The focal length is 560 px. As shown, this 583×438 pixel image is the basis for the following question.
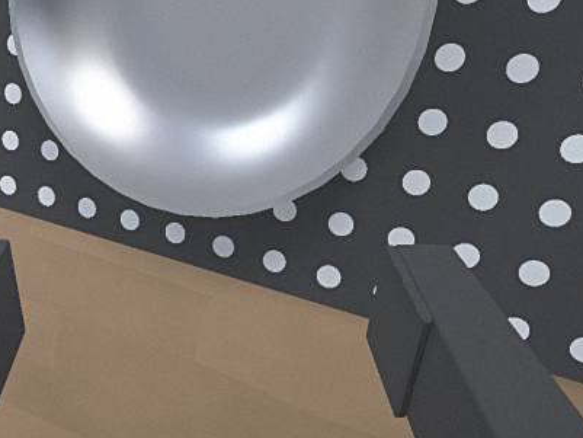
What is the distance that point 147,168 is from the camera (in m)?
0.215

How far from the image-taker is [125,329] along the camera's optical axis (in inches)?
10.41

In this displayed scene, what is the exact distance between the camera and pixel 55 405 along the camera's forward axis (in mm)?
287

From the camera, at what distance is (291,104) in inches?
8.33

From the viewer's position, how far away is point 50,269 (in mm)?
265

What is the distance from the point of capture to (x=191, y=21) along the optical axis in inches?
8.38

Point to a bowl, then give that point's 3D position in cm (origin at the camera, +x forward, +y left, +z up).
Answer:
(221, 8), at (20.9, 2.7, 8.2)

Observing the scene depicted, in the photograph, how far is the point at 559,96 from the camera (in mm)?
201
